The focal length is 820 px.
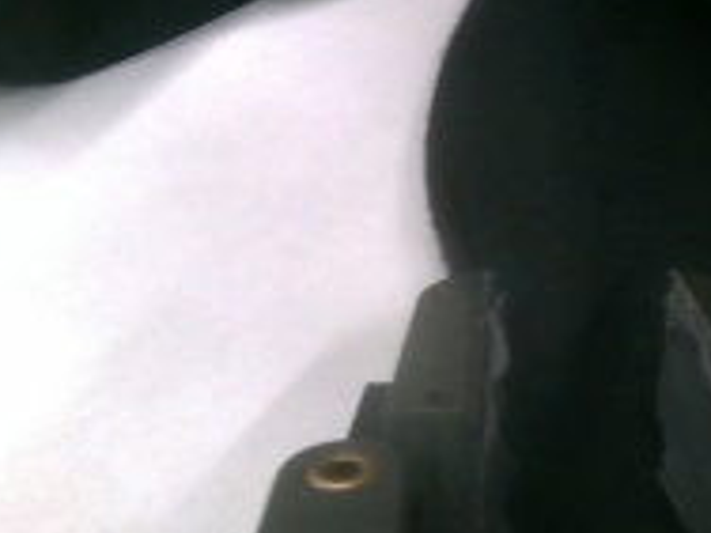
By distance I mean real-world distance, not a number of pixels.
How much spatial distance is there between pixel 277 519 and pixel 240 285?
2.69 inches

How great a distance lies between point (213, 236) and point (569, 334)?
0.059m

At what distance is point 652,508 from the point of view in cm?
9.2

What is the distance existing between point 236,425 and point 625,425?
54mm

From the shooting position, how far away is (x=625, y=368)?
0.347 ft

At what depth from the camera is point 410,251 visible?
0.126m

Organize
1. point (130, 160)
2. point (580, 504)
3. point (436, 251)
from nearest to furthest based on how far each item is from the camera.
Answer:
1. point (580, 504)
2. point (436, 251)
3. point (130, 160)

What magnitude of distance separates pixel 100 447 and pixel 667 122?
3.92 inches

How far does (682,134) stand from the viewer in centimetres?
12.9

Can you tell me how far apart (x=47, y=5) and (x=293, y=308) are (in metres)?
0.076

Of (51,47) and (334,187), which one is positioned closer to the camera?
(334,187)

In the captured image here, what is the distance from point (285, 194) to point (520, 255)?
0.041 metres

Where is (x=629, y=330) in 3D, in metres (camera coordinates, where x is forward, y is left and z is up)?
(0.109, -0.038, -0.009)

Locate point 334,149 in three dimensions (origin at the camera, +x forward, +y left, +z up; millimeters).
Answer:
(142, 3, 20)

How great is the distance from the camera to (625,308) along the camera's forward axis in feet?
0.366

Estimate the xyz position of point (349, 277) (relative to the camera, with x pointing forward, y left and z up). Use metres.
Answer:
(0.128, 0.000, -0.002)

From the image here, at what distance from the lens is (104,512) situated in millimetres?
115

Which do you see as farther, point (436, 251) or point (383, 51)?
point (383, 51)

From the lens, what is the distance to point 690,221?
11.9 centimetres

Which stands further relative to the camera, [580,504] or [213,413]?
[213,413]

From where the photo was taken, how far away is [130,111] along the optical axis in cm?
15.2

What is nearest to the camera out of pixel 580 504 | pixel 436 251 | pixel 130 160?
pixel 580 504

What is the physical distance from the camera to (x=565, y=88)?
13.7cm
